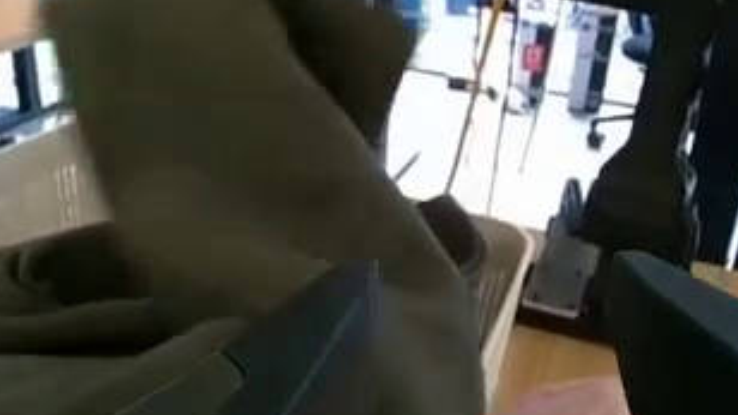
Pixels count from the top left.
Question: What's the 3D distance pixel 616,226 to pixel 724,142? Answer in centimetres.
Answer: Approximately 41.2 cm

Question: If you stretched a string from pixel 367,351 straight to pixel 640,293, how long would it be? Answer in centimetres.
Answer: Approximately 3.3 cm

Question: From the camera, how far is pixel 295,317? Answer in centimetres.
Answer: Approximately 8.4 cm

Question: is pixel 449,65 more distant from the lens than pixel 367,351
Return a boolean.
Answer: True

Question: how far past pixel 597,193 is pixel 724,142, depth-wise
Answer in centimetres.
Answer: Approximately 31.6 cm

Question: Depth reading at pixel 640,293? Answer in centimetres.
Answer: Approximately 9.1 cm

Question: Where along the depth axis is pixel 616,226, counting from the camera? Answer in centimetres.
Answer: Approximately 63.2 cm

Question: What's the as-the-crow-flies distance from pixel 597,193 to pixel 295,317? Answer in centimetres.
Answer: Approximately 58.4 cm

